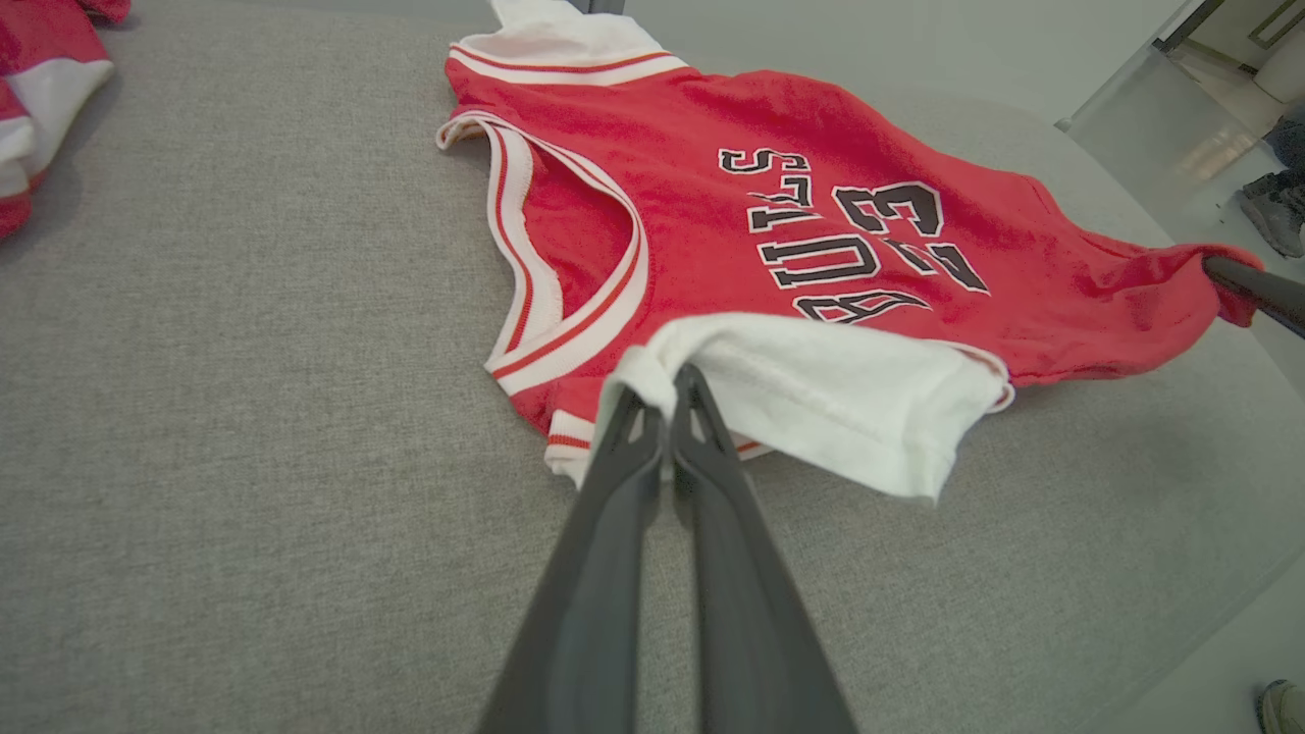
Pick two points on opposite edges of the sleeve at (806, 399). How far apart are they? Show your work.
Physical size ≈ 3.4 cm
Opposite edges: (797, 458), (819, 321)
Apparent size = sqrt((819 - 797)^2 + (458 - 321)^2) = 139 px
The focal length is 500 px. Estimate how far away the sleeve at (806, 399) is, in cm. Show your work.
Depth = focal length * physical size / apparent size = 500 * 3.4 / 139 = 12.2 cm
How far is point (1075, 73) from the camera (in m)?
0.894
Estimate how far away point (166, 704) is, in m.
0.125
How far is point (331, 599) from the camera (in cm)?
14.6
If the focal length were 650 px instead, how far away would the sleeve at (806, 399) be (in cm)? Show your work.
Depth = focal length * physical size / apparent size = 650 * 3.4 / 139 = 15.9 cm
